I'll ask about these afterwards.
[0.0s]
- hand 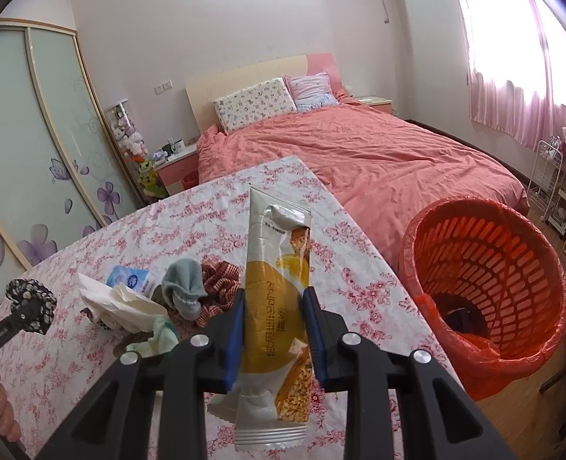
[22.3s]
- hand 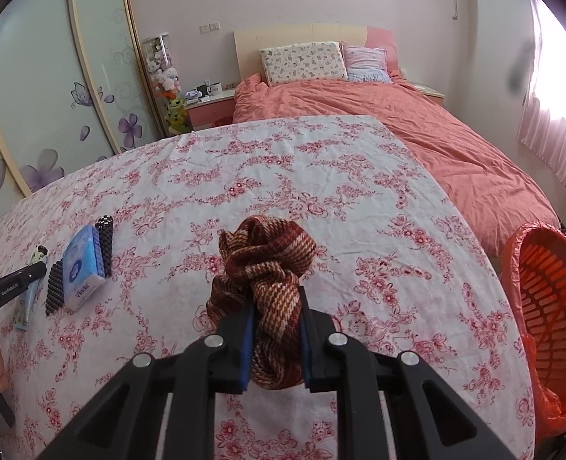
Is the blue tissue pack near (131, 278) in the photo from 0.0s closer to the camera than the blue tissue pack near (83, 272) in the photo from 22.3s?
nope
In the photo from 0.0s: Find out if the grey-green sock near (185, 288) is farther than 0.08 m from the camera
yep
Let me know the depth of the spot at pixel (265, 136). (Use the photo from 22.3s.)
~0.33 m
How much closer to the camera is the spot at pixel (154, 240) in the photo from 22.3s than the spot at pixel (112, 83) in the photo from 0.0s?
1.30 m
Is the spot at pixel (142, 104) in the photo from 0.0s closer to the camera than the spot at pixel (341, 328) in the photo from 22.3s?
nope
